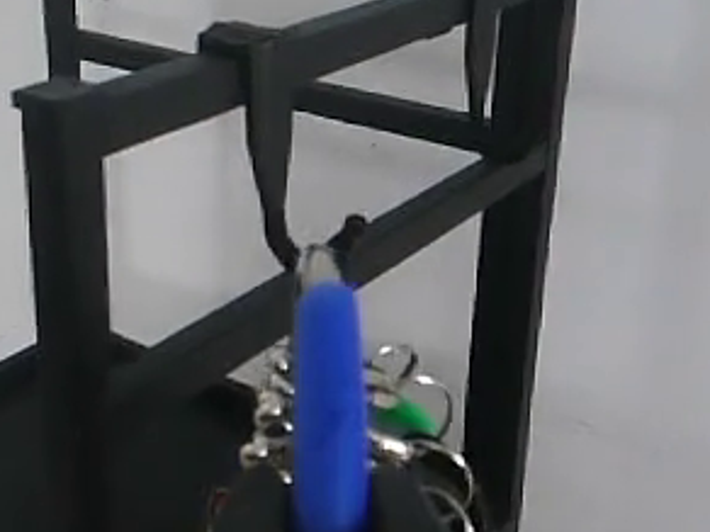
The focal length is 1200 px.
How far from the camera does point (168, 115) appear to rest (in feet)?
0.723

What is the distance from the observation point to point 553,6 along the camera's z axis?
36.2 centimetres

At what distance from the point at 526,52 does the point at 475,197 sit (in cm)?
5.4

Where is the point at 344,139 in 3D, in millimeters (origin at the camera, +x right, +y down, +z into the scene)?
(-5, -59, 556)

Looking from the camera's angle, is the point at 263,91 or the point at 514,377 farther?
the point at 514,377

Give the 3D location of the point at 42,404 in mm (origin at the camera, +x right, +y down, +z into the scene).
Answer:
(-59, 26, 225)

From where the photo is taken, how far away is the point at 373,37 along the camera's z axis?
0.275 m

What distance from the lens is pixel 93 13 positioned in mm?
589

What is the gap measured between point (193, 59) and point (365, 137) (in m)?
0.322

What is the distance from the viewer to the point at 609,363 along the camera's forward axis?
1.779ft

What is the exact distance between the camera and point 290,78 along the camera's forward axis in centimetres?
24.6

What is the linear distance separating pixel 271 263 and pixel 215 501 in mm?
167

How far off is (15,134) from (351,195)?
0.677 ft

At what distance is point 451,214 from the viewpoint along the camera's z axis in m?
0.340

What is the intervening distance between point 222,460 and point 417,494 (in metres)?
0.389

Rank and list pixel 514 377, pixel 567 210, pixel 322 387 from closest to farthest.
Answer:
pixel 322 387 < pixel 514 377 < pixel 567 210

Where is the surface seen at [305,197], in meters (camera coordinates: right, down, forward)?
(-0.024, -0.033, 0.577)

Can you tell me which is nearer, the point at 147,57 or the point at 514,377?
the point at 514,377

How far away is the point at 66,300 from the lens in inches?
8.38

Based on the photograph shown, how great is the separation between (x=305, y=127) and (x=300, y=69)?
1.028ft

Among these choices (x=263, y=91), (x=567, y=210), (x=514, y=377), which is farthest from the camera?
(x=567, y=210)

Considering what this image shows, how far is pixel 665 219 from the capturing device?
50.4cm
